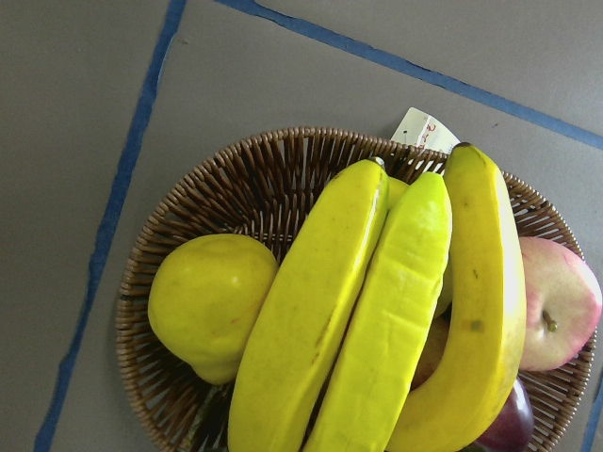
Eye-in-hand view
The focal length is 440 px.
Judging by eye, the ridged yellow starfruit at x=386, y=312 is 0.197 m from the camera.
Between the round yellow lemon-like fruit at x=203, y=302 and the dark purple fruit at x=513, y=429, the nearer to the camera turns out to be the round yellow lemon-like fruit.
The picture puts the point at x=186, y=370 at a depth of 0.269 m.
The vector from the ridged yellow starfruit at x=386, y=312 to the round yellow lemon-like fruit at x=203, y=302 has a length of 0.086 m.
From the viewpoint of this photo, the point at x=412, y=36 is 0.314 m away.
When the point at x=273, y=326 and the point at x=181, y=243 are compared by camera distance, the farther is the point at x=181, y=243.
